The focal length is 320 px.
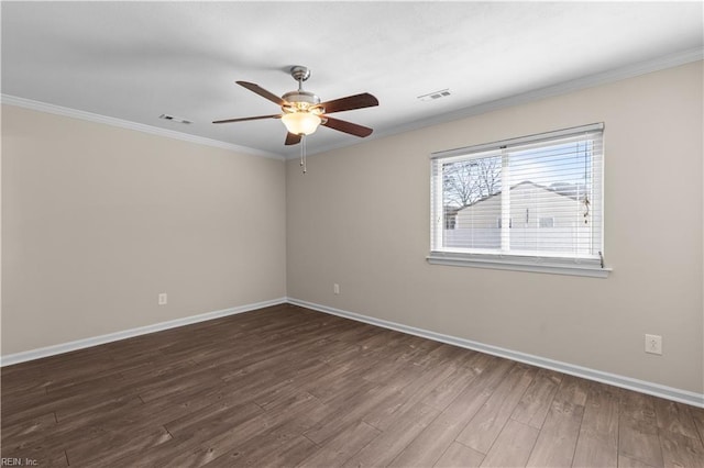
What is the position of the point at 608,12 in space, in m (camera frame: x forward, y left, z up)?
(1.82, -1.44, 1.25)

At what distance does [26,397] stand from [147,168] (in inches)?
96.1

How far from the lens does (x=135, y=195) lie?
146 inches

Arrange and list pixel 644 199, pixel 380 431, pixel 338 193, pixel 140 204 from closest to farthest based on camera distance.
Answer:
1. pixel 380 431
2. pixel 644 199
3. pixel 140 204
4. pixel 338 193

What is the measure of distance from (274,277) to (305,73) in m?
3.45

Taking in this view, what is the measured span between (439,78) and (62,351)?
438cm

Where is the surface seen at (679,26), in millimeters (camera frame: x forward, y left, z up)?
(1949, -1974, 1251)

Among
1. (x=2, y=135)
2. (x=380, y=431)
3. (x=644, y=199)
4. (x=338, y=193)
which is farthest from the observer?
(x=338, y=193)

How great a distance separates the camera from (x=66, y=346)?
3252 millimetres

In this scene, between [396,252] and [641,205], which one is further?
[396,252]

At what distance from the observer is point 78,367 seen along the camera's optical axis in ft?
9.48

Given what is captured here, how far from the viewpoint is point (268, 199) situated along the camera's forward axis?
5.09 meters

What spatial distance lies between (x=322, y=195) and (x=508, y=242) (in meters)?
2.62

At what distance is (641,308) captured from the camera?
2416 mm

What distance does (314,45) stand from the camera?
6.95 ft

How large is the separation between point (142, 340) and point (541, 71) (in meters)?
4.63

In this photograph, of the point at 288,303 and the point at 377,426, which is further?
the point at 288,303

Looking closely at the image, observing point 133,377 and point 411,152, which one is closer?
point 133,377

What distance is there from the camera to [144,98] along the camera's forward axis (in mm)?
2957

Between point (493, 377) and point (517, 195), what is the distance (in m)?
1.65

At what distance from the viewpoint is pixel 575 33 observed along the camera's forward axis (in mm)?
2008

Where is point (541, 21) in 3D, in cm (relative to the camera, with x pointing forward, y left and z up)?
(189, -111, 125)

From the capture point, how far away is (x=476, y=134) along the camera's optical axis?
3.24 m
